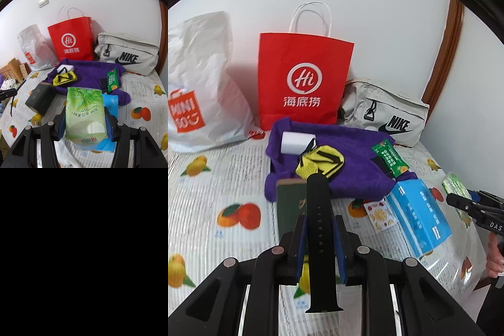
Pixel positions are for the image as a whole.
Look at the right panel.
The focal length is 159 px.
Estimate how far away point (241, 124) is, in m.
0.339
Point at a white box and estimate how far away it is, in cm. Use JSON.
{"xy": [296, 142], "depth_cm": 34.9}
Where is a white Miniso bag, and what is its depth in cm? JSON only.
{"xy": [200, 87], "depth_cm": 19.5}
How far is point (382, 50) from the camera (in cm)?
38.9
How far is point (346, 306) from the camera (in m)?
0.181
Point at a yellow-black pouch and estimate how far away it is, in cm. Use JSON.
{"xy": [322, 160], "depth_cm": 33.0}
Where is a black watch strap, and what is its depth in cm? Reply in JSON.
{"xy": [320, 225], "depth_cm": 11.4}
